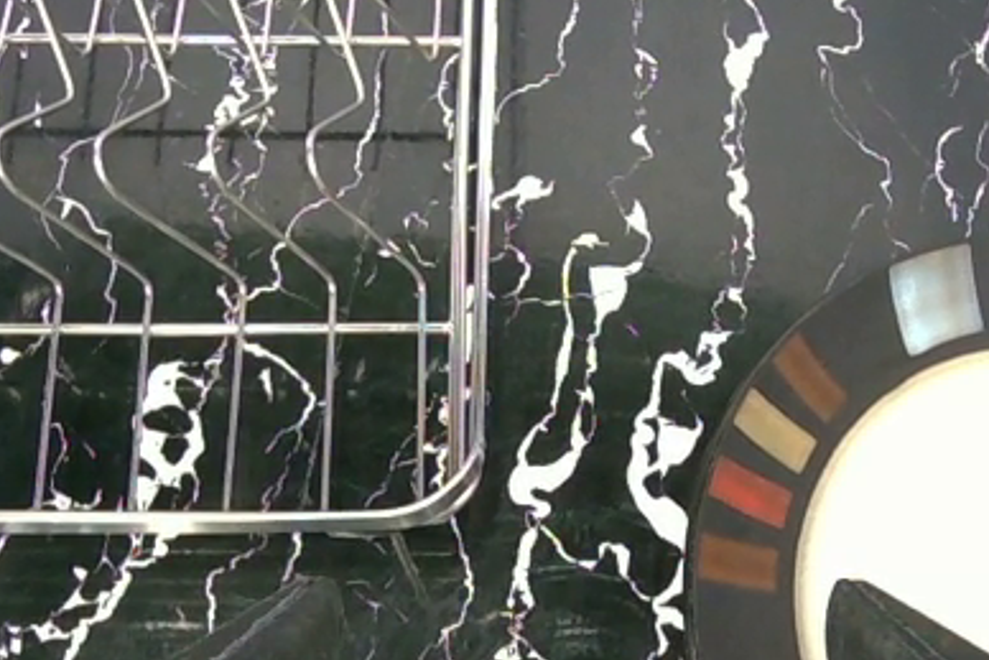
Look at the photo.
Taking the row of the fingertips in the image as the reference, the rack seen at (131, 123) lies above it.
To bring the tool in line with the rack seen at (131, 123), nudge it left.
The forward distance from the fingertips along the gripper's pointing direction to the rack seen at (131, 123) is 10.1 inches.
